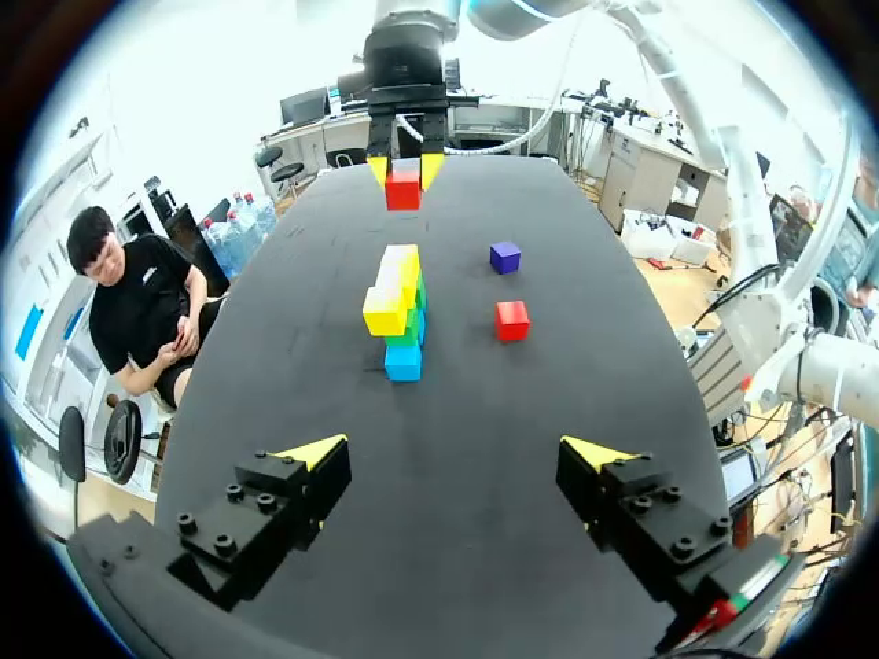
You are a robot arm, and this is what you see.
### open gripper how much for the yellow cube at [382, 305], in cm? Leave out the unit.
3.5

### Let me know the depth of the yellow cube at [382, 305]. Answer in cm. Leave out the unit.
23.0

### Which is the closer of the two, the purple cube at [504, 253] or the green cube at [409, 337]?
green cube

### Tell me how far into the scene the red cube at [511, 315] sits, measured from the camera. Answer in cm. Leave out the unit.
29.5

